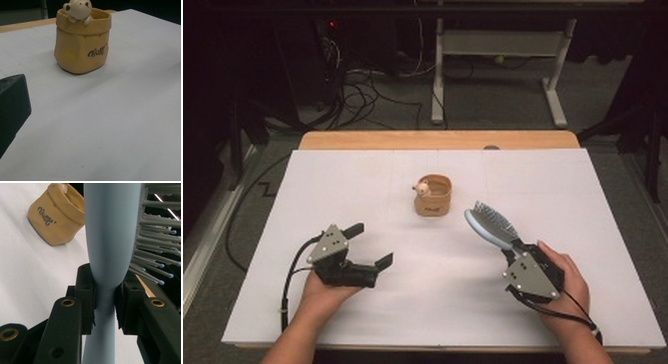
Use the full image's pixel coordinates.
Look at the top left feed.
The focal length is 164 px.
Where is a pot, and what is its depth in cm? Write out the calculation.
Location: (82, 41)
Edge pixels: (56, 35), (108, 38)
Span in pixels = sqrt((108 - 56)**2 + (38 - 35)**2) = 52 px
Physical span ~ 7.3 cm
Distance from the camera = focal length * physical span / span in pixels = 164 * 7.3 / 52 = 23.0 cm
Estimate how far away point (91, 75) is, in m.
0.247
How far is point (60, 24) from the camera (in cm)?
21.1
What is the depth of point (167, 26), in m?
0.499
